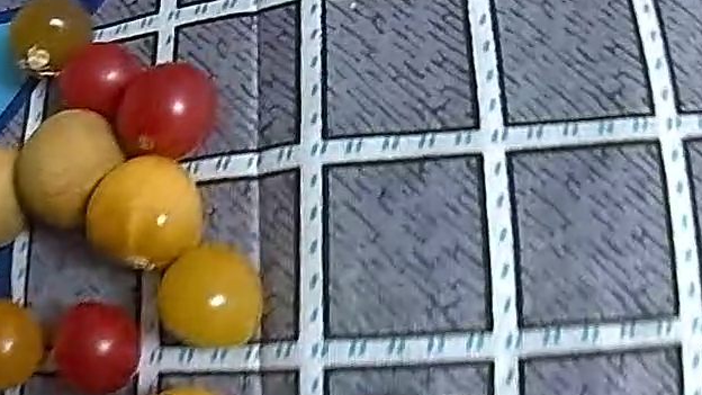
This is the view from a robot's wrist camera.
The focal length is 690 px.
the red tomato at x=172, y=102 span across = 2.2 centimeters.
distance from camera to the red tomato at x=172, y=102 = 14.4 centimeters.
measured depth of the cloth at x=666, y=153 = 13.1 centimeters.
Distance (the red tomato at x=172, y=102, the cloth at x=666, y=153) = 10.6 centimeters.
